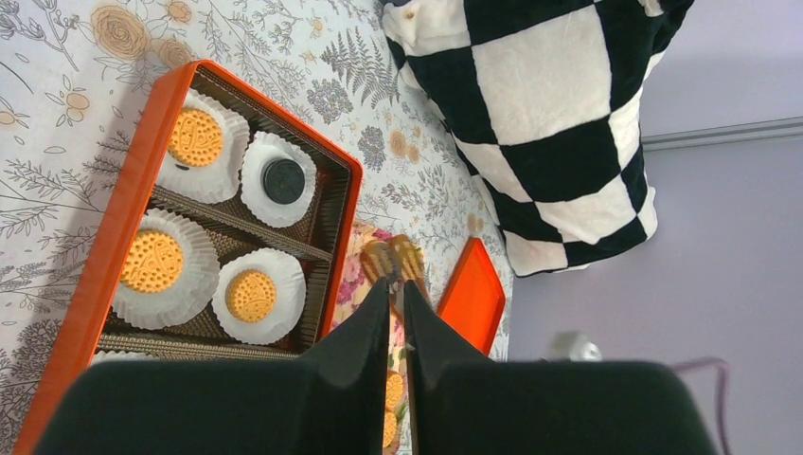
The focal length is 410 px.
How wide should I open the fingers to get around the orange cookie at pixel (252,288)?
(A) 0.047 metres (B) 0.100 metres
(A) 0.047 metres
Estimate depth: the golden cookie at pixel (154,261).
(A) 0.311 metres (B) 0.079 metres (C) 0.157 metres
(A) 0.311 metres
How far does the golden cookie at pixel (154,261) sit from the orange cookie at pixel (252,288)?
(A) 0.199 metres (B) 0.091 metres (C) 0.041 metres (D) 0.019 metres
(B) 0.091 metres
